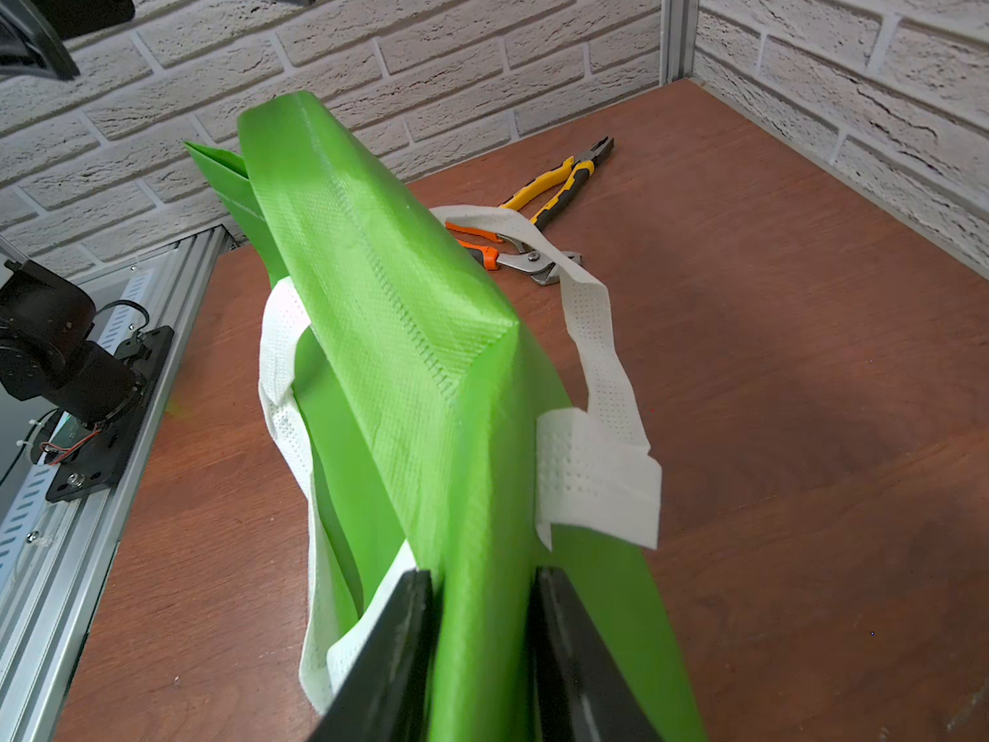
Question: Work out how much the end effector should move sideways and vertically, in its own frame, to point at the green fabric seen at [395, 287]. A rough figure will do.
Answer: It's 0.03m to the left and 0.05m up.

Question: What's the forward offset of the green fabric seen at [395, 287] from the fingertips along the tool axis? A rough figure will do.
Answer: About 0.05m along the axis.

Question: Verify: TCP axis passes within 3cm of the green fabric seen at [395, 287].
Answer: no

